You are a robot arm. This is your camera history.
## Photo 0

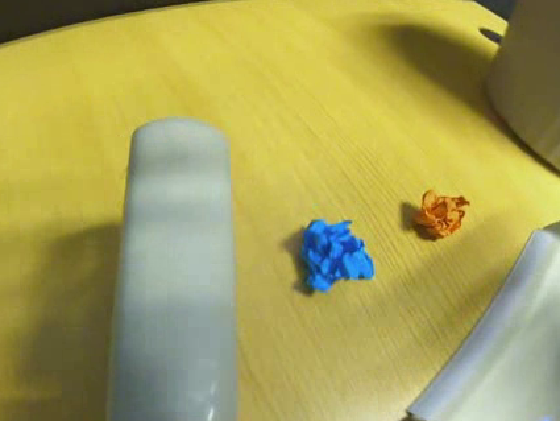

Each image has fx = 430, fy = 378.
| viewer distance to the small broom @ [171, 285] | 0.11 m |
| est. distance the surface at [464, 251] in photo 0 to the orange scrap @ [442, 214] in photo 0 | 0.03 m |
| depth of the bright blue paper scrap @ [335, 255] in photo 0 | 0.23 m |
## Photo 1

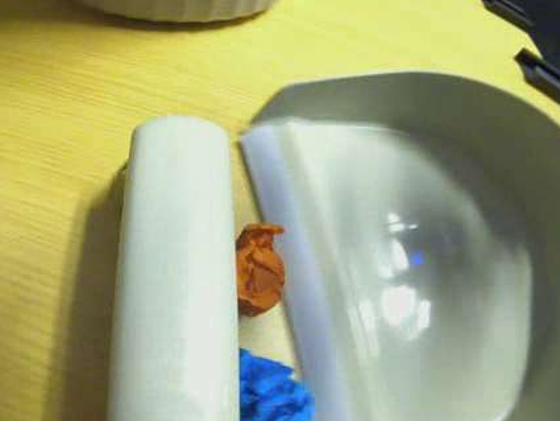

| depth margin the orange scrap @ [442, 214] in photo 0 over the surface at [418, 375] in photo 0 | 0.06 m |
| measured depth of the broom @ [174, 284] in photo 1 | 0.12 m |
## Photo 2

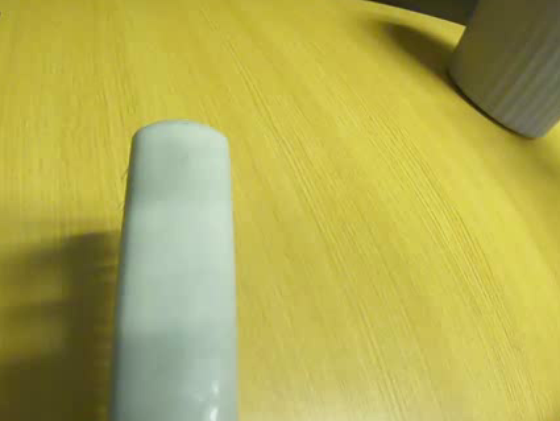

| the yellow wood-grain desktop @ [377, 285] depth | 0.30 m |
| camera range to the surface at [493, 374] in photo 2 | 0.28 m |
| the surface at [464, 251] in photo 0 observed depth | 0.27 m |
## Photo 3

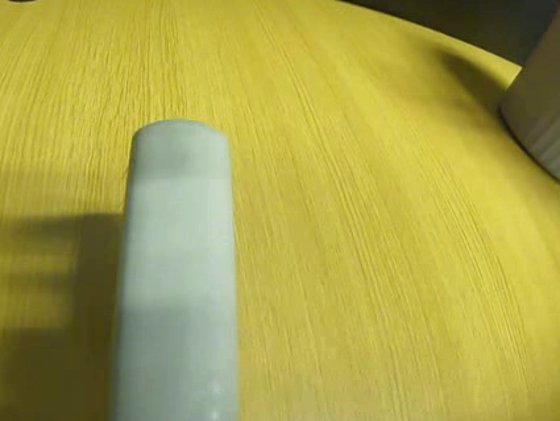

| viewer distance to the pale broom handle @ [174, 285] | 0.12 m |
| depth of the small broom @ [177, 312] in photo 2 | 0.11 m |
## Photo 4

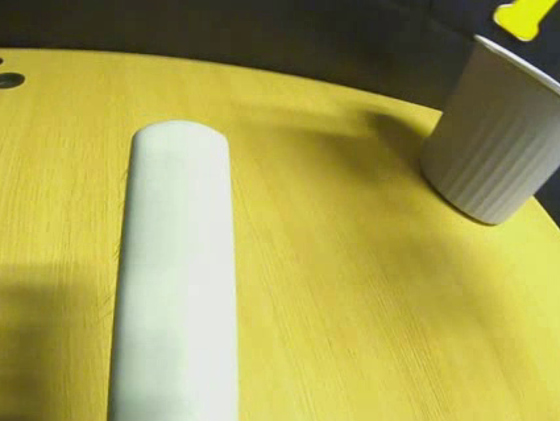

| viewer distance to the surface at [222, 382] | 0.11 m |
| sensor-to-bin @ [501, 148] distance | 0.49 m |
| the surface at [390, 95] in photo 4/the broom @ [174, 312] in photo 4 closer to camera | the broom @ [174, 312] in photo 4 |
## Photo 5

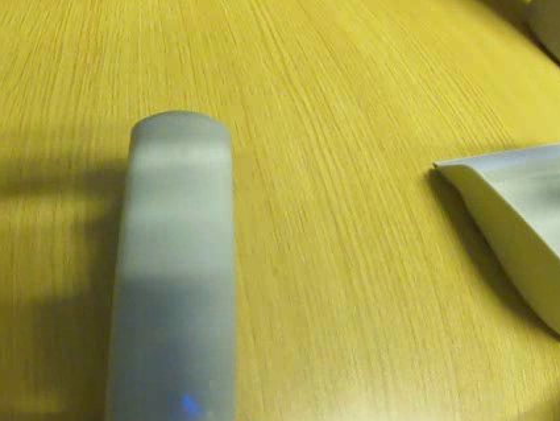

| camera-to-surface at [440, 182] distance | 0.23 m |
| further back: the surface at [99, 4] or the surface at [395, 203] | the surface at [99, 4] |
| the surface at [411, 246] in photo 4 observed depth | 0.50 m |
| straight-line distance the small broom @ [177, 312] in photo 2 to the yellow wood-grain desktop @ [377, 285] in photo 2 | 0.21 m |
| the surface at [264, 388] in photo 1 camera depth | 0.14 m |
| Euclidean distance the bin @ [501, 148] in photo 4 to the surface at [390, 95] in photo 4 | 0.38 m |
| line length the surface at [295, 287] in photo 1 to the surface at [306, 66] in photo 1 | 0.15 m |
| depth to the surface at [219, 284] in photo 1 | 0.12 m |
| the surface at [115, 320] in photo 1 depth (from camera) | 0.11 m |
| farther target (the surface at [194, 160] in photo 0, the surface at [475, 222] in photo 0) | the surface at [475, 222] in photo 0 |
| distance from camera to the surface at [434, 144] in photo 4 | 0.61 m |
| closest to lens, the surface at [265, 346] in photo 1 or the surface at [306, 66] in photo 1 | the surface at [265, 346] in photo 1 |
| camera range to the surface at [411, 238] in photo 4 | 0.51 m |
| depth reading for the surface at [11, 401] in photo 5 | 0.13 m |
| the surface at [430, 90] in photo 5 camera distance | 0.27 m |
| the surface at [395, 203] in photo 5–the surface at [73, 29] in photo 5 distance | 0.25 m |
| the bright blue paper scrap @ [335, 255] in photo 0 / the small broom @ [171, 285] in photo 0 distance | 0.13 m |
